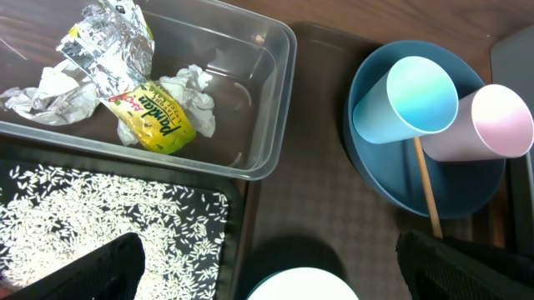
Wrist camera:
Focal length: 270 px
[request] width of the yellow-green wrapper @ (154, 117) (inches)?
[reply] 2.5in
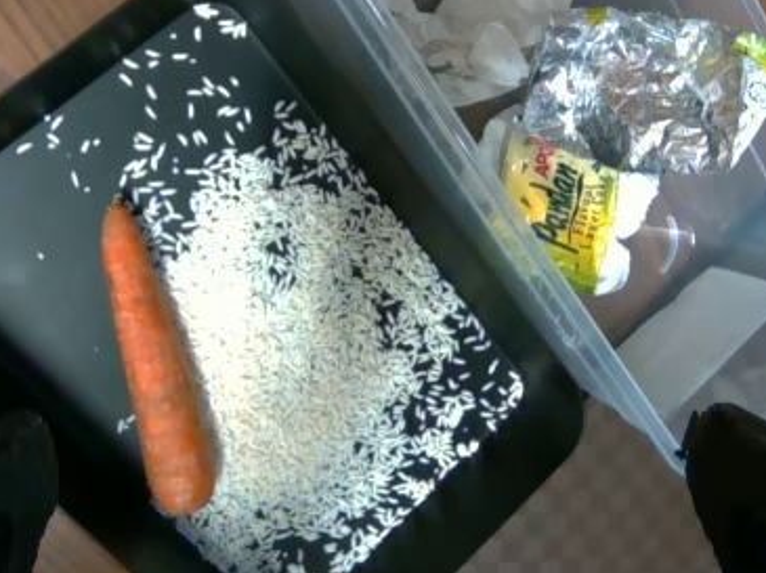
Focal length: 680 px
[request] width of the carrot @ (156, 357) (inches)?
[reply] 1.0in
